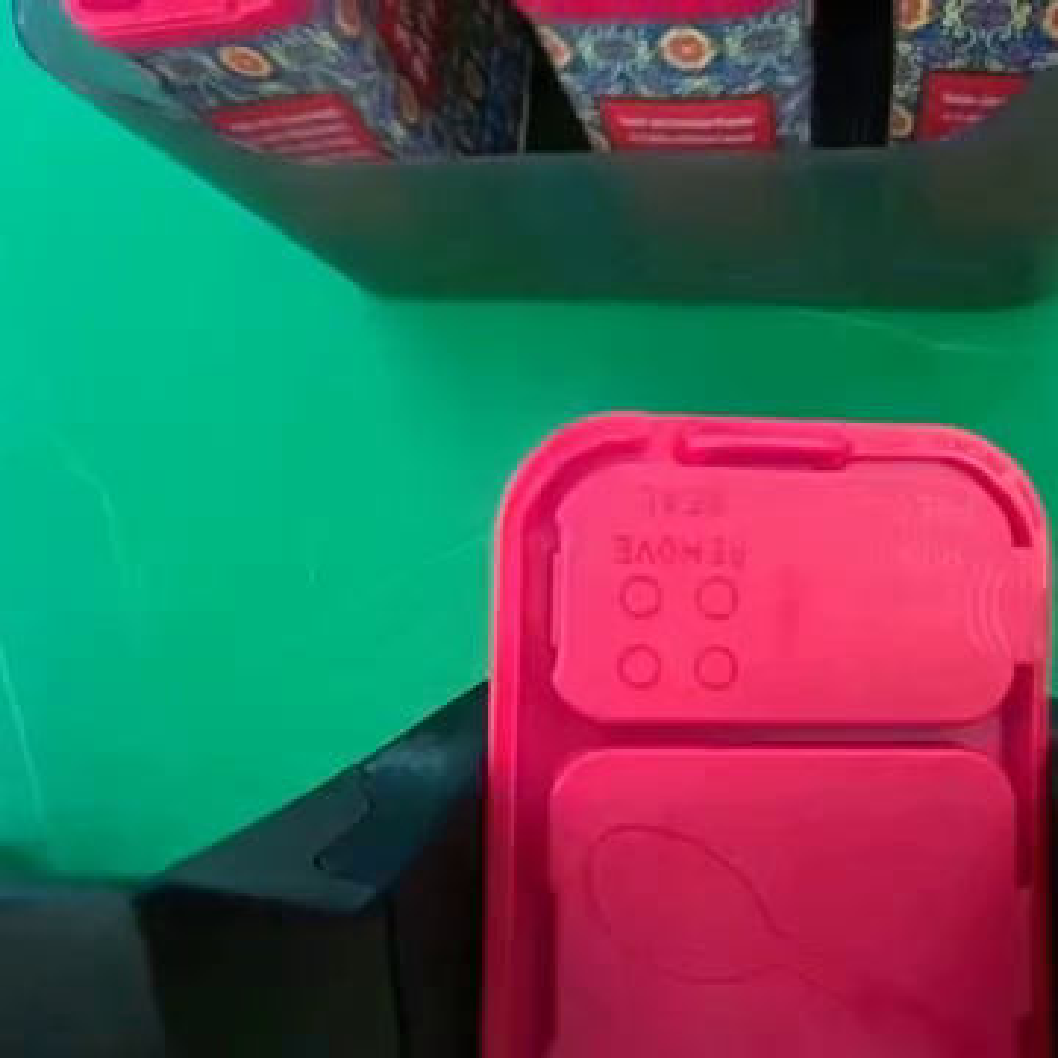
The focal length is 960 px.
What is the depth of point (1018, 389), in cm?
18.5
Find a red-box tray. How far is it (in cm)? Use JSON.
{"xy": [771, 721], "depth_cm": 7.5}
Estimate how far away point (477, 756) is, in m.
0.079
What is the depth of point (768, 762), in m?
0.074
